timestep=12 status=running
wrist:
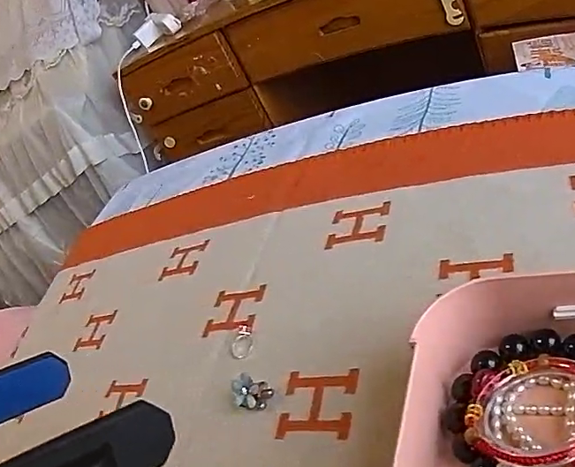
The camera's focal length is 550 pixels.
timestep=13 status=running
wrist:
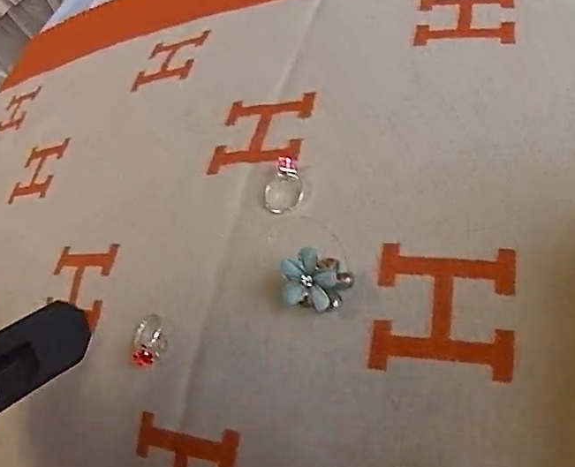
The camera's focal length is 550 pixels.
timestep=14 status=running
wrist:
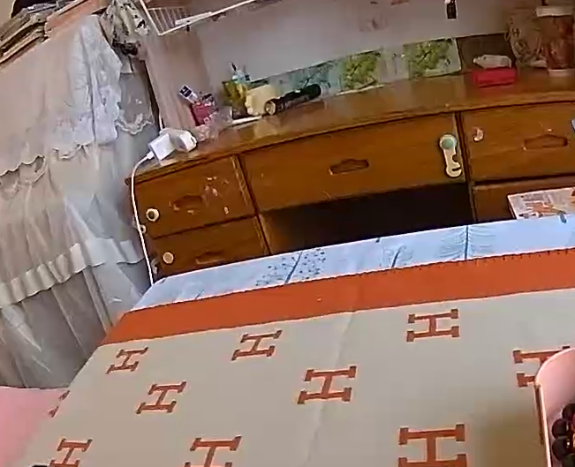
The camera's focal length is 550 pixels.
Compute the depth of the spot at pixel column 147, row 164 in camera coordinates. 55.8 in
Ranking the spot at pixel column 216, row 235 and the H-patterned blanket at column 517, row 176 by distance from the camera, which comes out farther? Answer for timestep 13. the spot at pixel column 216, row 235
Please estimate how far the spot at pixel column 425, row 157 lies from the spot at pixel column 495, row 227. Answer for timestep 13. 1.6 in
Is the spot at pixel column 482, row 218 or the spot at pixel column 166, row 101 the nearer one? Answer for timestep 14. the spot at pixel column 482, row 218
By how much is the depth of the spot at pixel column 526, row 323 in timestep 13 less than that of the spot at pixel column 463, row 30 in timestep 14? 51.4 in
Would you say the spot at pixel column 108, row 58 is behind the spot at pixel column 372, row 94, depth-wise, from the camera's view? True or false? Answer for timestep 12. true
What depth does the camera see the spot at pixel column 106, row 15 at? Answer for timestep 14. 56.2 in
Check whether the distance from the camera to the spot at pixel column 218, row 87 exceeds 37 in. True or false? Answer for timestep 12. true
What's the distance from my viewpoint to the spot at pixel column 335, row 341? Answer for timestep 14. 19.0 in
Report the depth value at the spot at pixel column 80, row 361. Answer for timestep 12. 18.0 in
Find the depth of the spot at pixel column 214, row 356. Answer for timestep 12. 14.2 in
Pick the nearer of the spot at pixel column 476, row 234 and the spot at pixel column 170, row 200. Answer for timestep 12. the spot at pixel column 476, row 234
